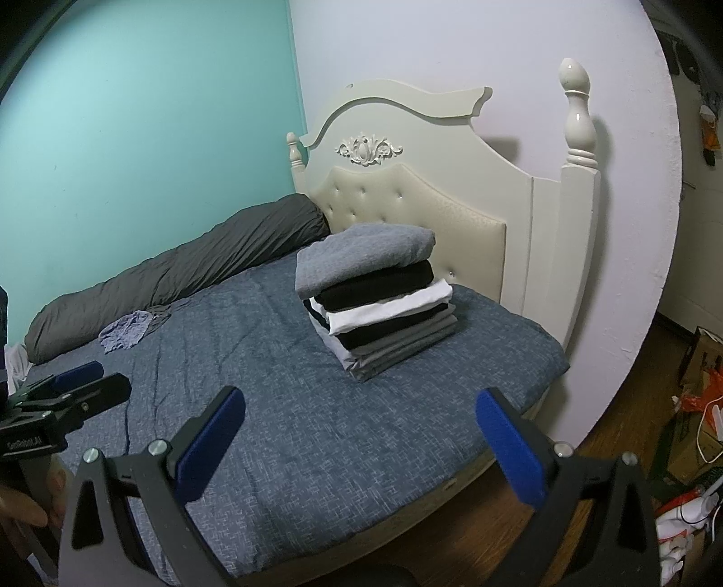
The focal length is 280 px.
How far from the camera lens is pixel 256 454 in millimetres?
420

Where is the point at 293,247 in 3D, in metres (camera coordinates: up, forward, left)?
(0.283, 1.229, 0.313)

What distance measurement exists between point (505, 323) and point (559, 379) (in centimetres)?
29.0

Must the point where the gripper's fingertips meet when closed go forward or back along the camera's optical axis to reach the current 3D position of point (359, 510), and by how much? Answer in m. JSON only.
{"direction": "forward", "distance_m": 0.187}

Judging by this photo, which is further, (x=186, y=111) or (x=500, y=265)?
(x=186, y=111)

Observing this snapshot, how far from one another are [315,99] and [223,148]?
0.551 metres

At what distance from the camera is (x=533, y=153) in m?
0.460

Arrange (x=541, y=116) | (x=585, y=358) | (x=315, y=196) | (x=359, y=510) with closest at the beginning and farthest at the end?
1. (x=359, y=510)
2. (x=541, y=116)
3. (x=585, y=358)
4. (x=315, y=196)

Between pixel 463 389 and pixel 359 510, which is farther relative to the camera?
pixel 463 389

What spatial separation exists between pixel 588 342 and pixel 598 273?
0.587 ft

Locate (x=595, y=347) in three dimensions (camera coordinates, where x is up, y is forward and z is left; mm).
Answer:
(-95, 487, -566)

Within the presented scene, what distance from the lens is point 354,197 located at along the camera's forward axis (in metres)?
0.996

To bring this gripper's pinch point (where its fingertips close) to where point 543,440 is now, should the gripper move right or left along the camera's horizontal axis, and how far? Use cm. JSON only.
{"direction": "right", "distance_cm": 6.1}

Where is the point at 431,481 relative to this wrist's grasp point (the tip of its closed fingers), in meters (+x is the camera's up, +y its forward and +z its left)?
(-0.220, 0.215, -0.103)

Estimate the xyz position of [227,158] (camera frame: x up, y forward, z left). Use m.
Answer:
(0.808, 1.203, 0.718)

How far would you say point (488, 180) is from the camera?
52.0cm

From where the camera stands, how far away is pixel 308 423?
472 mm

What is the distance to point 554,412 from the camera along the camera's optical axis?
0.656 meters

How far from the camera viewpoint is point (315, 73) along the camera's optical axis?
1.013 meters

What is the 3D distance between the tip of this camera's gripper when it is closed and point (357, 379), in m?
0.423

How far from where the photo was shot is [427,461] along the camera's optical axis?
1.199ft

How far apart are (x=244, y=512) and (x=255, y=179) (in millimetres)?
1518

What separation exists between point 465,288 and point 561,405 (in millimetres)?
471

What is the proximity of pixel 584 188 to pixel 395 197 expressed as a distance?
1.864 ft

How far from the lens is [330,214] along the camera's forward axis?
122.9 cm

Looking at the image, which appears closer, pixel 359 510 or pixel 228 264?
pixel 359 510

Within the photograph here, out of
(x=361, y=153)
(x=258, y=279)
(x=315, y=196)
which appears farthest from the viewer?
(x=315, y=196)
